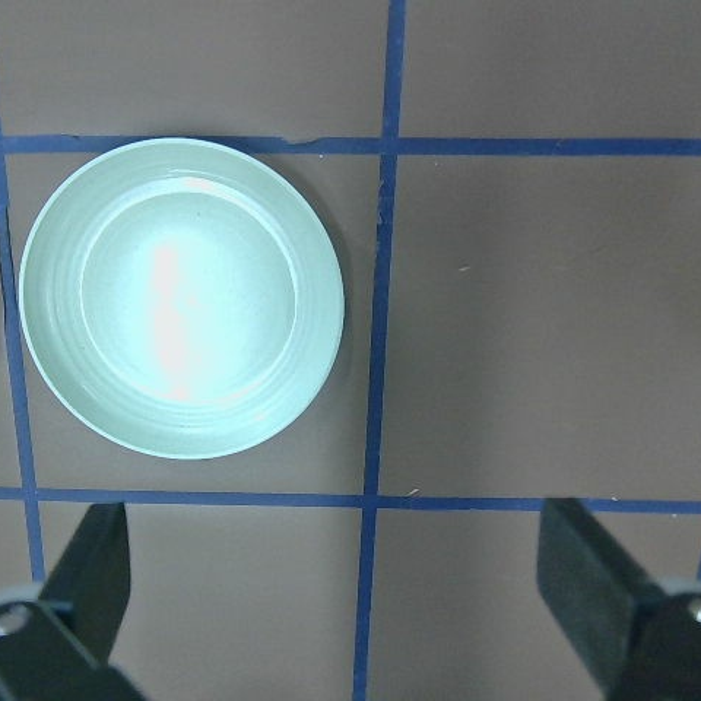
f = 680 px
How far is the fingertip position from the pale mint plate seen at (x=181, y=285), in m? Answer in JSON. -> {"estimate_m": 0.289}
